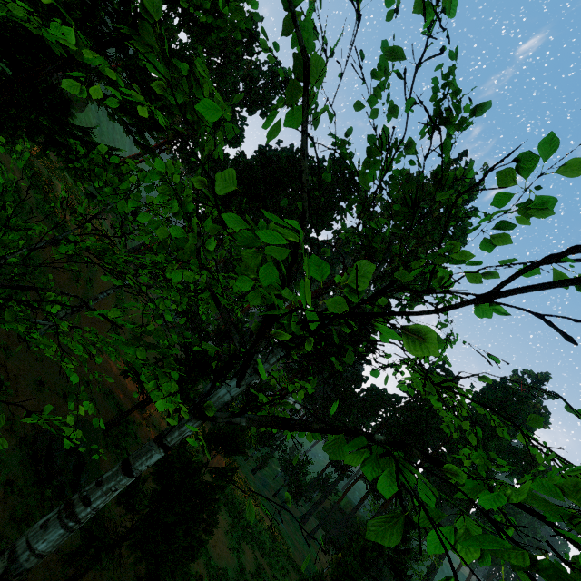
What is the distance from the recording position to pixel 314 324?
351cm

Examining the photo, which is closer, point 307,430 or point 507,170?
point 507,170

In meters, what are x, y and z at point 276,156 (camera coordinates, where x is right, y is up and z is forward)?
(-1.63, 15.56, 33.75)

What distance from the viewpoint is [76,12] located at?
27.5 ft

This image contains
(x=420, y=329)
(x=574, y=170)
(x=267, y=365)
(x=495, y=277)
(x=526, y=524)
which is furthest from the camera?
(x=526, y=524)

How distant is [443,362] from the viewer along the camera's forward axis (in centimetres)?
5544

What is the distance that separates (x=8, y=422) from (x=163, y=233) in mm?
9384

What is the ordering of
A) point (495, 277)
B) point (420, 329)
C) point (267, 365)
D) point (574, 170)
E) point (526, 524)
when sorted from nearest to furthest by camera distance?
point (420, 329), point (574, 170), point (495, 277), point (267, 365), point (526, 524)

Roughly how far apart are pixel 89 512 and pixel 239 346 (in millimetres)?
3046

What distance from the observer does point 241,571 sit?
1817 cm

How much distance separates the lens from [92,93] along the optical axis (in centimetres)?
304

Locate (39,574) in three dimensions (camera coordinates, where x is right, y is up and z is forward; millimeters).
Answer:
(-6669, -7538, 7719)

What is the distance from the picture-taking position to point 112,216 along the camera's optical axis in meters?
52.0

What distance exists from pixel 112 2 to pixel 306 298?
1072cm

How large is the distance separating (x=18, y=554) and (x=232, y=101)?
7.11 metres

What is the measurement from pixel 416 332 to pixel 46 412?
5.43 meters

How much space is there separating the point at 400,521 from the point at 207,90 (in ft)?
19.5

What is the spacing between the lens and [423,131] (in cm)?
598

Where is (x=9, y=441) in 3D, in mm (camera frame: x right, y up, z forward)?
(-8856, -4764, 9156)

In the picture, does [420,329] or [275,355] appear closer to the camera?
[420,329]

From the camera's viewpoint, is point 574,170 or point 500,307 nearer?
point 500,307

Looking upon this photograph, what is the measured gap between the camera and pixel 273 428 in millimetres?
4504

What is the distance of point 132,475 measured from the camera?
14.1ft
